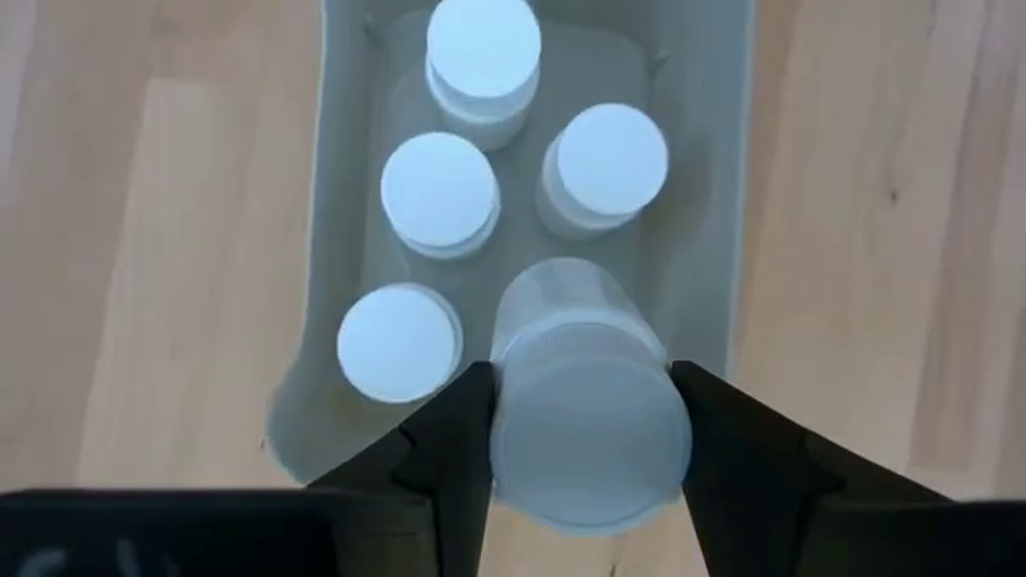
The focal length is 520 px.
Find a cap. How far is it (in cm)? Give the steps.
Location: (401, 334)
Opposite edges: (341, 362), (459, 323)
Size in the image = √((459 − 341)² + (362 − 323)²) = 124 px
True size ≈ 3.9 cm
Depth = focal length × true size ÷ size in the image = 520 × 3.9 ÷ 124 = 16.4 cm
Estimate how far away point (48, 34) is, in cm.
22.3
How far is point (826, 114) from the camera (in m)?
0.250
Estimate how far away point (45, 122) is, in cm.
22.3
